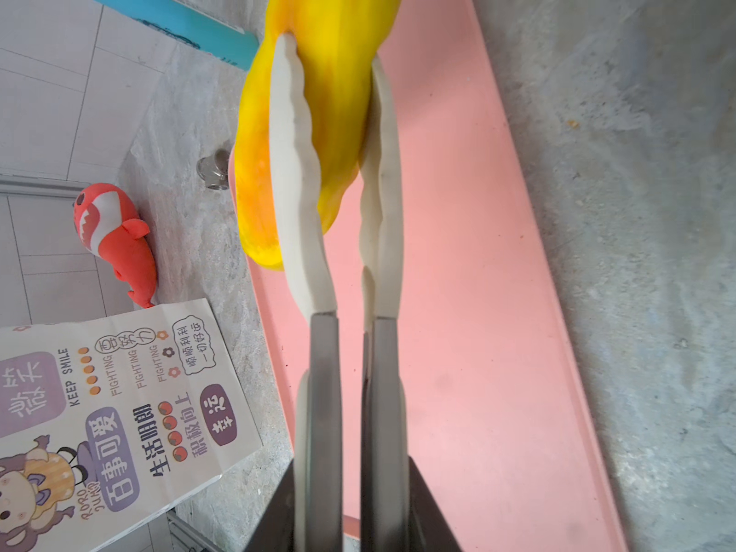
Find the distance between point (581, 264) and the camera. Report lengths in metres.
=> approx. 0.165m
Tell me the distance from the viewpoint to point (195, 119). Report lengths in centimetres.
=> approx. 41.0cm
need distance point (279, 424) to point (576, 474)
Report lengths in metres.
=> approx. 0.292m
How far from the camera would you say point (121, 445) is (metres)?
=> approx. 0.288m
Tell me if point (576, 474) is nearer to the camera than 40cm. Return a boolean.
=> true
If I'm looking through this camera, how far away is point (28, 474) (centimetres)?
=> approx. 24.0cm
